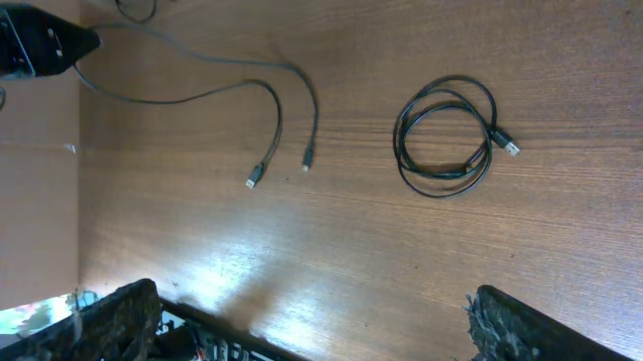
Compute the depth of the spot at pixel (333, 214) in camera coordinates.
0.452 m
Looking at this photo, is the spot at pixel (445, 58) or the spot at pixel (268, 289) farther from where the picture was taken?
the spot at pixel (268, 289)
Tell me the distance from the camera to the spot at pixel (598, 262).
0.297 m
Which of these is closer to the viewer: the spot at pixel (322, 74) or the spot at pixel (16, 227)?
the spot at pixel (322, 74)
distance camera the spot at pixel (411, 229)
0.392 m
